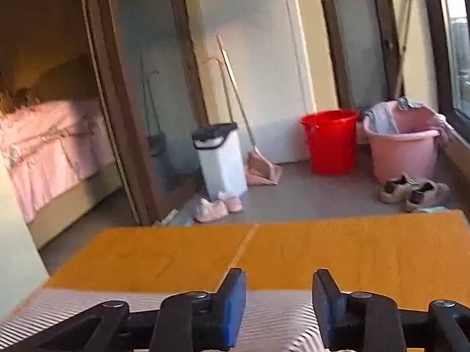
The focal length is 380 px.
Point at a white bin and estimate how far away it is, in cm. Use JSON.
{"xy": [217, 146], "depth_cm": 188.5}
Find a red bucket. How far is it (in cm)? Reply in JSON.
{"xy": [330, 130], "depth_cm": 200.8}
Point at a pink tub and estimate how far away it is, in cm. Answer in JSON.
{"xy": [409, 150], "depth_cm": 169.3}
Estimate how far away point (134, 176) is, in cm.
162.6
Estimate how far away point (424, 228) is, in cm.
41.4
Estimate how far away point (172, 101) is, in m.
2.28
